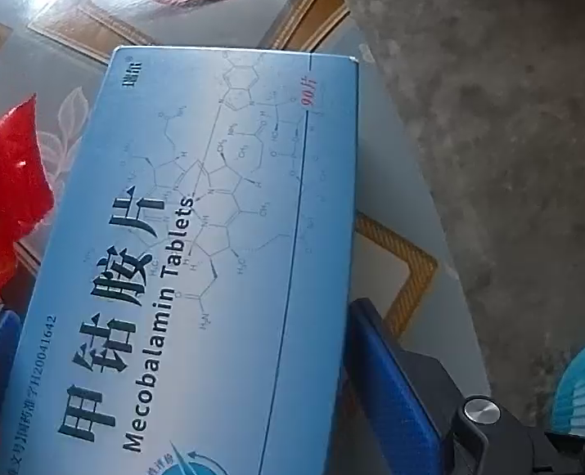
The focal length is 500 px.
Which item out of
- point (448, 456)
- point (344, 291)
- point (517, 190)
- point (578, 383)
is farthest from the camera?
point (517, 190)

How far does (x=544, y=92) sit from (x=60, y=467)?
77.5cm

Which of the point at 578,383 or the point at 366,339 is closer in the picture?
the point at 366,339

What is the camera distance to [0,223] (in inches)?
5.42

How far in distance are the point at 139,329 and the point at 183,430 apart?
0.90 inches

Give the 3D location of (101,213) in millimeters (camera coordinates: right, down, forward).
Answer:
(-43, -5, 109)

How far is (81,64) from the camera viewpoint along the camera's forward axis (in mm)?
178

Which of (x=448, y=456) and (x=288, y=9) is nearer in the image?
(x=448, y=456)

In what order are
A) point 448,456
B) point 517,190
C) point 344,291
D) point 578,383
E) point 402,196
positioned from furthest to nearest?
point 517,190
point 578,383
point 402,196
point 344,291
point 448,456

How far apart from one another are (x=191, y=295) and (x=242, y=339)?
1.4cm

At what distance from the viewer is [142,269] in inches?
4.09

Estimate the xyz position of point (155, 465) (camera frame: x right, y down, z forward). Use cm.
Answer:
(-2.4, 4.4, 8.8)

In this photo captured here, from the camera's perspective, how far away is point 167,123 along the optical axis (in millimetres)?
119

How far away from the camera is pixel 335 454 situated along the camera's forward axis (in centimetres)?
11.7

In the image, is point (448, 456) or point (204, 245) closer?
point (448, 456)

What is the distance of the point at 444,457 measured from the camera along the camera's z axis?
77 millimetres

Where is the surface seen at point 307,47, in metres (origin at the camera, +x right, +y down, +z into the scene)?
(0.007, -0.065, 0.167)

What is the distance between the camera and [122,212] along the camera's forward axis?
0.11 metres

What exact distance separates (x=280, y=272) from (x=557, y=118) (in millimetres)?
705

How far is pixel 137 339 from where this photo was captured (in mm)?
98

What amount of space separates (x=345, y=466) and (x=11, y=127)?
0.14 meters

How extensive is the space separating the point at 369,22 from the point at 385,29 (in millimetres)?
31

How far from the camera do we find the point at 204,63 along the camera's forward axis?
0.414ft
